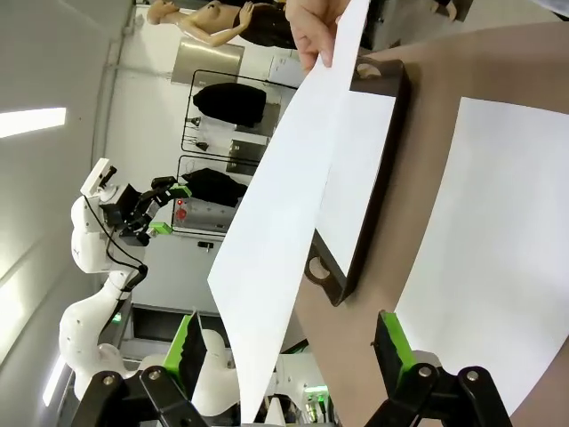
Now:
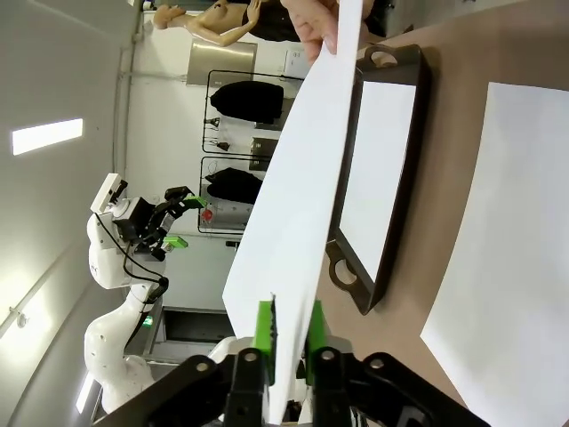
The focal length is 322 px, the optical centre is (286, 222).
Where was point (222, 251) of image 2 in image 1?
[195, 251]
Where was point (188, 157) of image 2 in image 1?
[167, 154]
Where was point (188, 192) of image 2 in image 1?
[175, 182]
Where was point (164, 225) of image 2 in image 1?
[149, 212]
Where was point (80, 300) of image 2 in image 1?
[51, 290]
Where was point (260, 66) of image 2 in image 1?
[246, 69]
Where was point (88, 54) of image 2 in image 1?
[78, 43]
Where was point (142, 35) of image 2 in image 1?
[132, 28]
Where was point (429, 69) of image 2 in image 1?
[409, 82]
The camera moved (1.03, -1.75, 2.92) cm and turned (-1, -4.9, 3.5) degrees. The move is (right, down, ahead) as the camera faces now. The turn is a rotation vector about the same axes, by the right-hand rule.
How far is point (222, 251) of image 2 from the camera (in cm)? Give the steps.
Match in image 1: (195, 251)
Lens distortion: small
Without the rotation = (195, 251) rotated by (1, 4.9, -3.5) degrees = (226, 249)
Parallax in x = 226 - 222 = 4 px, too small to triangulate
Depth ≈ 457.6 cm
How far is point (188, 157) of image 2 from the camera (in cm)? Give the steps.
Match in image 1: (167, 154)
Lens distortion: too large to triangulate
Depth ≈ 402.9 cm
